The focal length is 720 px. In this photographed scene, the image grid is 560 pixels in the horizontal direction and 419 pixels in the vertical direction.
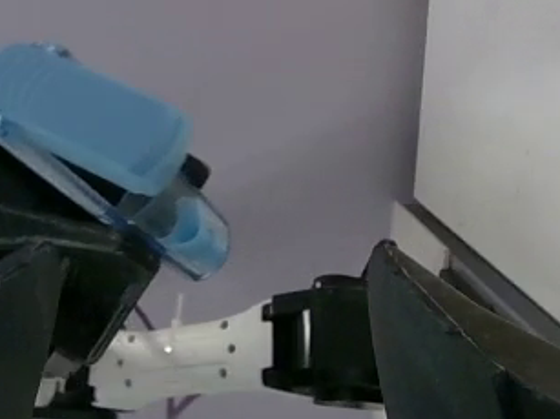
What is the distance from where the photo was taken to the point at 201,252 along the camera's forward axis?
204 mm

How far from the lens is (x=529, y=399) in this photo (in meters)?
0.074

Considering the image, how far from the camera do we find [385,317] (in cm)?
13.5

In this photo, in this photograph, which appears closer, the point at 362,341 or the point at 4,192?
the point at 4,192

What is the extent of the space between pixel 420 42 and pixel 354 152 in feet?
0.453

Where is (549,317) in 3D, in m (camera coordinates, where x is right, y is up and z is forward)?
(0.163, -0.065, 0.448)

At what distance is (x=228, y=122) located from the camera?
781 mm

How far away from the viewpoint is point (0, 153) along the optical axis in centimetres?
25.9

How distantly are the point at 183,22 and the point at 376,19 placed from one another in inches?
8.18

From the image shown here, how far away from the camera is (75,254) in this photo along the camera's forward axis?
0.684 feet

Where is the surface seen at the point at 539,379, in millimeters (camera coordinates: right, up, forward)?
(29, -19, 82)

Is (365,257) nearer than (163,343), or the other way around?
(163,343)

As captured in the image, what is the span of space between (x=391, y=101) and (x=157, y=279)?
0.324m

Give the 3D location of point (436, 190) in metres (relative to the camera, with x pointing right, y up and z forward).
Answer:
(0.147, 0.019, 0.687)

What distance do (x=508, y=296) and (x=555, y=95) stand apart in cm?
14.0

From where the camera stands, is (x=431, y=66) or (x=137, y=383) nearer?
(x=137, y=383)

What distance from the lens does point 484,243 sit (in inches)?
21.96

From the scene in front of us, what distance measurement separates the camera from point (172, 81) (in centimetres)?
76.6

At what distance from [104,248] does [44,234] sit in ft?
0.087

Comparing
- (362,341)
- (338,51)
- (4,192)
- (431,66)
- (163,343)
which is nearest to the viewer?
(4,192)

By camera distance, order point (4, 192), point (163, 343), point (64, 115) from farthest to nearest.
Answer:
point (163, 343)
point (4, 192)
point (64, 115)

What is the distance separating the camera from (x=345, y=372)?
481 millimetres

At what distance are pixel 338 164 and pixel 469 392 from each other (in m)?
0.717
